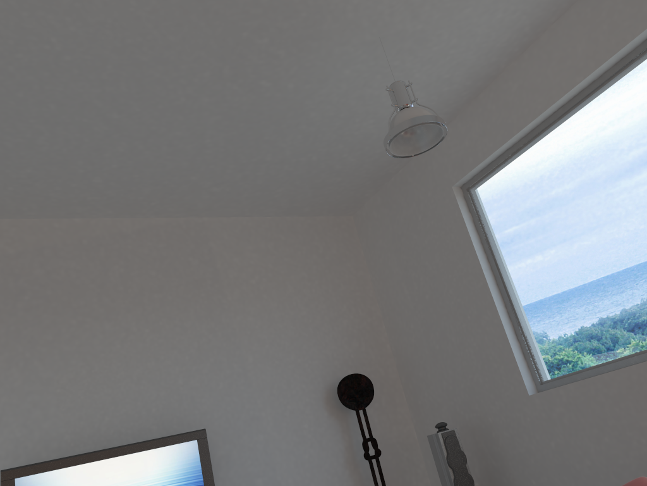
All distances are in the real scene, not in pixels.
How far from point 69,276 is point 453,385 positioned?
3.36 m

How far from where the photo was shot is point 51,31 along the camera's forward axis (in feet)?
9.65

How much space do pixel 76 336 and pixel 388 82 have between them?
3066 millimetres

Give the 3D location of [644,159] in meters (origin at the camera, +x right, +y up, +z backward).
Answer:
(2.02, 0.53, -3.53)

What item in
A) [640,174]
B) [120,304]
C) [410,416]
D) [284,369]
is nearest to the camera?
[640,174]

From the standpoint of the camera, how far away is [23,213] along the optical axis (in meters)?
4.50

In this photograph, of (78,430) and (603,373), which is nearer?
(603,373)

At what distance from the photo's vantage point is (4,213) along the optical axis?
14.5 feet

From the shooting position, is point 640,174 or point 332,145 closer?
point 640,174

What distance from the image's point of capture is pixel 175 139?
4082 mm

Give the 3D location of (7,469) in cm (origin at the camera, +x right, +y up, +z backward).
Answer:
(-203, -146, -361)

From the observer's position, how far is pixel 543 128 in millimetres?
4135

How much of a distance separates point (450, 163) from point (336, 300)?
1.77m

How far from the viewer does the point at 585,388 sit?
3796 millimetres

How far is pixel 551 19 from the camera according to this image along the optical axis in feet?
12.7

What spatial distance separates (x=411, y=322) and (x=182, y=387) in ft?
7.19

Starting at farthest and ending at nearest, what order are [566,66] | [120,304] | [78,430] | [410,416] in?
[410,416], [120,304], [78,430], [566,66]

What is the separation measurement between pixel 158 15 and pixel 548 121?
2.78 metres

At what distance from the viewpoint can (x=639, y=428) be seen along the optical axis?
3.48 m

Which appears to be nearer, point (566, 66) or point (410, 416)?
point (566, 66)

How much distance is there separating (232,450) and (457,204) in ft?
9.06

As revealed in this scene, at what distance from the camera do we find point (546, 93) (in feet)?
13.1

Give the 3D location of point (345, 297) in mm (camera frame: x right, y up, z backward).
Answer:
(221, -554, -5680)
